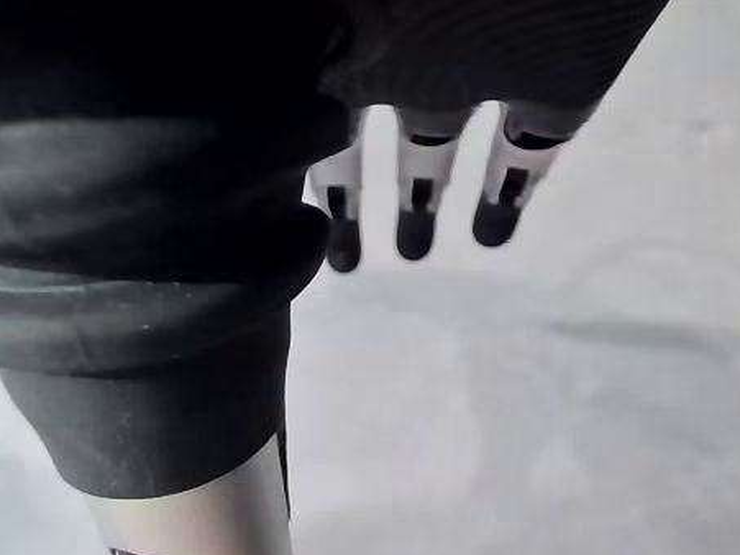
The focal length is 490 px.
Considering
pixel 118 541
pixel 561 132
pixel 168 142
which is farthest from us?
pixel 561 132

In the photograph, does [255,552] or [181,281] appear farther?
[255,552]

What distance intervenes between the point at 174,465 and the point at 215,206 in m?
0.034

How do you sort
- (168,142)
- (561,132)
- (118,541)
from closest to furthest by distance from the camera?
(168,142) → (118,541) → (561,132)

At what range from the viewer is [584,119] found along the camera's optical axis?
104mm

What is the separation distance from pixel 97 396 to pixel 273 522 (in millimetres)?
36

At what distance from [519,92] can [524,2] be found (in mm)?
22

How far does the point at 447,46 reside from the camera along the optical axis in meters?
0.072

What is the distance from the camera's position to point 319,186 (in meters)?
0.160

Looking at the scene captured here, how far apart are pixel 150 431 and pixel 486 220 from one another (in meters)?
0.142

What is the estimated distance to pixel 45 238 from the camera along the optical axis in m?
0.047

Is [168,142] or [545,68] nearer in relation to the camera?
[168,142]

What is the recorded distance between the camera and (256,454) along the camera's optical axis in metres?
0.069

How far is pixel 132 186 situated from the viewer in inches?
1.80

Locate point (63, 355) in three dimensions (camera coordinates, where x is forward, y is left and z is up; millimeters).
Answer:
(51, 31, -8)

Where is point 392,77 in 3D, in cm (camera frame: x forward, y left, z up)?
(8.1, -0.4, 3.2)

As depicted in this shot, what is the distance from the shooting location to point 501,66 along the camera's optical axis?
77 millimetres

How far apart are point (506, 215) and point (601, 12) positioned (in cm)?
10.8

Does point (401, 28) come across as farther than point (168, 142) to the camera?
Yes

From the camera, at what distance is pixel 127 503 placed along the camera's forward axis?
0.204 feet

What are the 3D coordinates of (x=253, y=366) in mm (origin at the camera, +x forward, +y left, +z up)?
(63, 15, -11)

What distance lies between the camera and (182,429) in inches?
2.35

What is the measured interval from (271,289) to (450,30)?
43 millimetres
